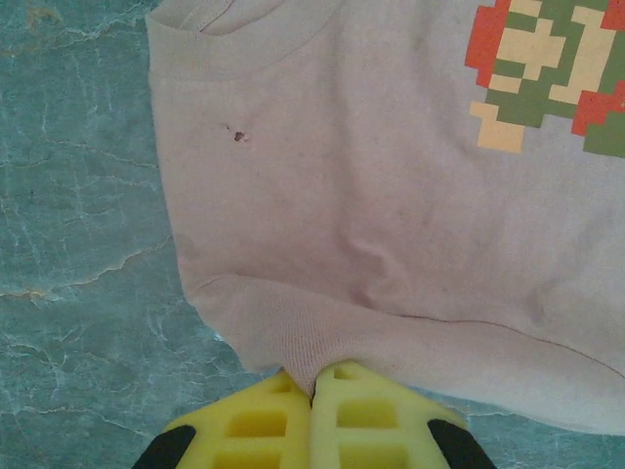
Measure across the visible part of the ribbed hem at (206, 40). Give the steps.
True size ≈ 7.9 cm
Endpoints: (148, 40), (309, 40)
Apparent size = 309 - 148 = 161 px
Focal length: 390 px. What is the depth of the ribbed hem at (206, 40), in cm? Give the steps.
Depth = focal length · true size / apparent size = 390 · 7.9 / 161 = 19.1 cm
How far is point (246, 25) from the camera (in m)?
0.187
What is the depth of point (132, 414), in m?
0.222
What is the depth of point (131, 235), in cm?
20.8
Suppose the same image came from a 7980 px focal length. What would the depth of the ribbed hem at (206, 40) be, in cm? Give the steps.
Depth = focal length · true size / apparent size = 7980 · 7.9 / 161 = 391.6 cm
